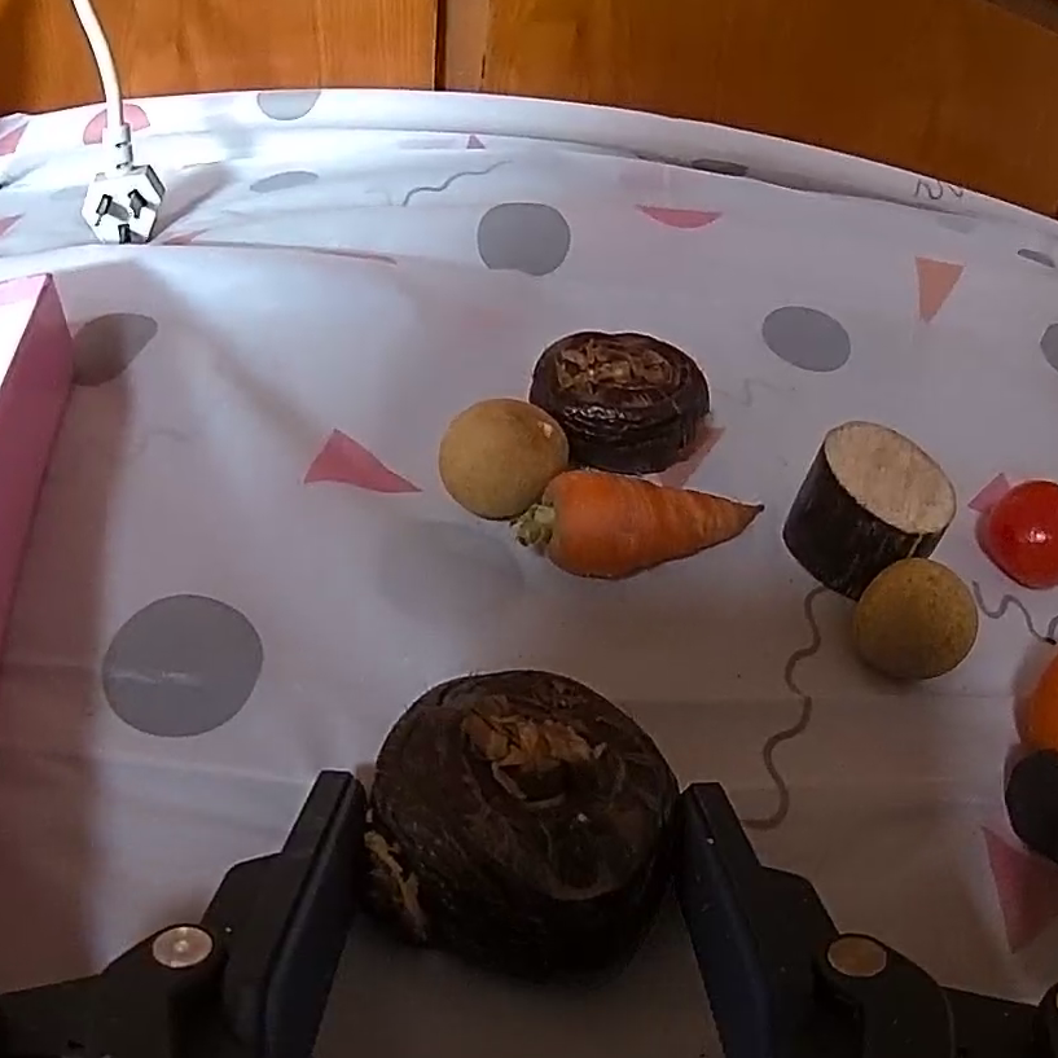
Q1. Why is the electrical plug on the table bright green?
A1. It isn't green; the plug is white.

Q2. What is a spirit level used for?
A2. It is used to check whether a surface is perfectly horizontal or vertical.

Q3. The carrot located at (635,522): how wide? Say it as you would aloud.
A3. Two centimetres.

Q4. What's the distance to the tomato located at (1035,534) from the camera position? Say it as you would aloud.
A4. Seventeen centimetres.

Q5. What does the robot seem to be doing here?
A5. Picking up a dark, round object

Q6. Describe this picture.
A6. A black two-jaw gripper is around a dark brown round object on a patterned tablecloth, with a carrot, other produce-like items and a white plug nearby.

